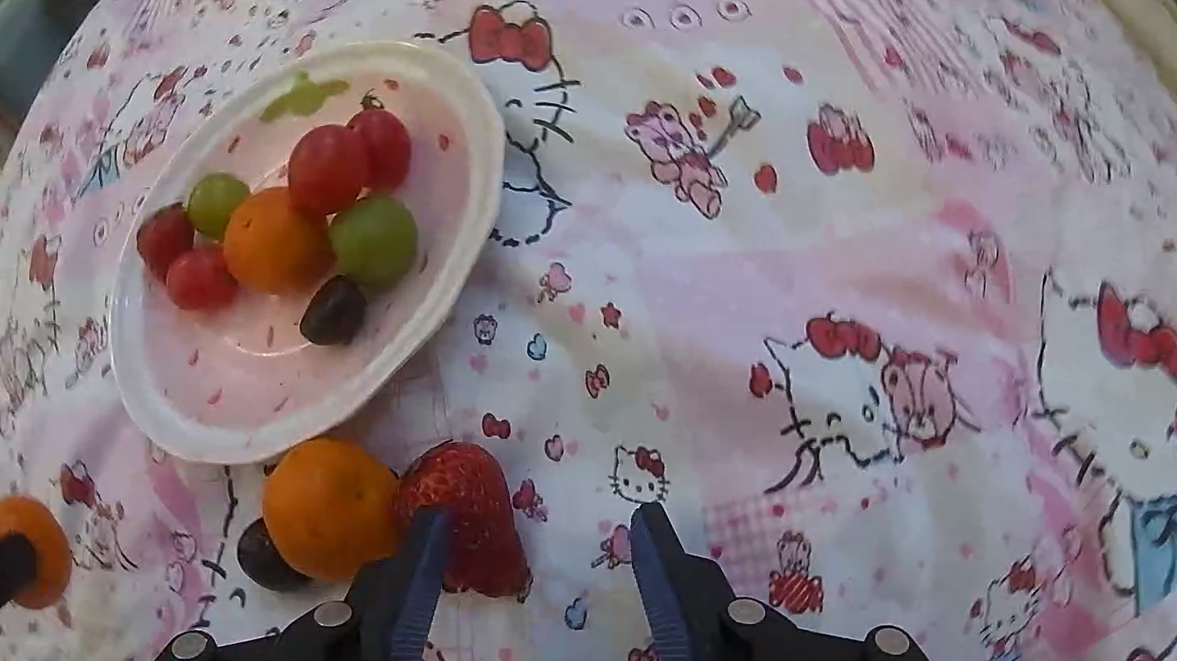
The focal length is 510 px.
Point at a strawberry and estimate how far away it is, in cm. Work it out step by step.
Pixel: (461, 479)
Edges: (438, 445), (474, 590)
Size in pixels = sqrt((474 - 438)**2 + (590 - 445)**2) = 149 px
Actual size ~ 4.0 cm
Depth = focal length * actual size / size in pixels = 510 * 4.0 / 149 = 13.7 cm
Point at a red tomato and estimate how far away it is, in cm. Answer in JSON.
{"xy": [329, 160], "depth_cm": 14.9}
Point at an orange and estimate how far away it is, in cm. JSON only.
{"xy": [329, 516], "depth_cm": 12.5}
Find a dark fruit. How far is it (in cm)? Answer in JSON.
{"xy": [334, 316], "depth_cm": 16.3}
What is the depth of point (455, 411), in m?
0.154
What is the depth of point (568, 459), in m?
0.145
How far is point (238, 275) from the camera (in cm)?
16.5
